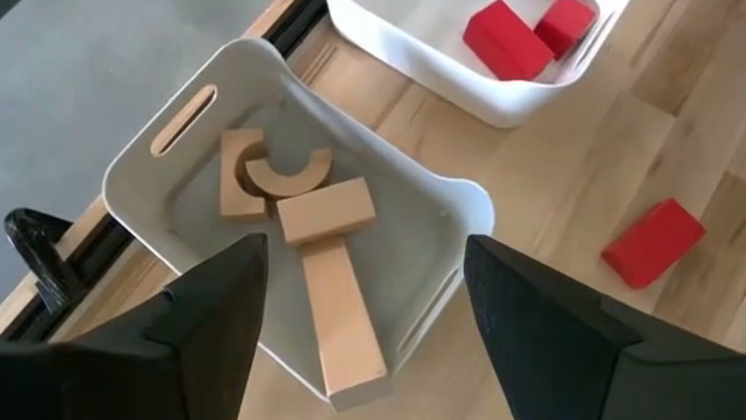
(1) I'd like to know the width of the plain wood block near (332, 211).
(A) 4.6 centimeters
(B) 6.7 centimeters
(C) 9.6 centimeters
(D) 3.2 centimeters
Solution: D
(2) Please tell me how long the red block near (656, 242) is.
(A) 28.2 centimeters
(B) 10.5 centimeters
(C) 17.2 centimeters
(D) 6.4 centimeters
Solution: D
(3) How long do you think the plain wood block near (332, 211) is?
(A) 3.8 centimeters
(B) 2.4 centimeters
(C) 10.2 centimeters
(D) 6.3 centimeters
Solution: D
